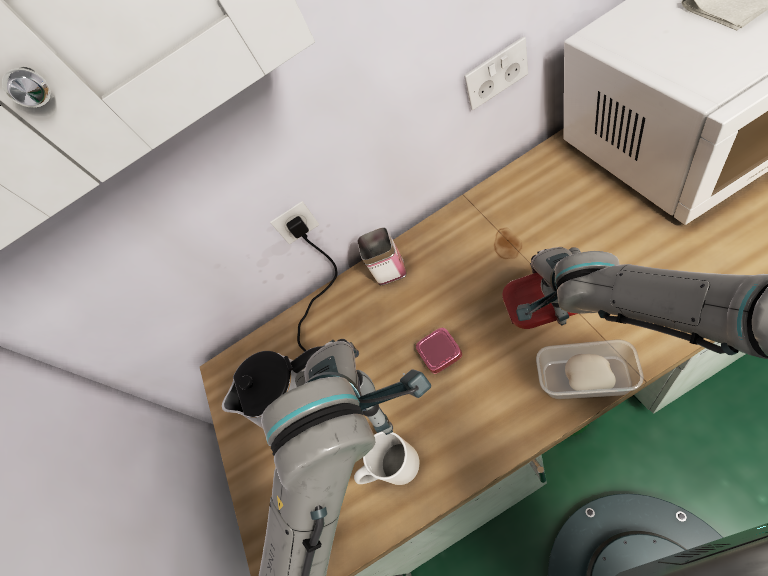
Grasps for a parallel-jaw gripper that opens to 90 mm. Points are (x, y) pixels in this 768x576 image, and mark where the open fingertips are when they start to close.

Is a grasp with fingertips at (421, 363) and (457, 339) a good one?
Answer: Yes

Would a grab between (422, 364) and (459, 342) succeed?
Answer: Yes

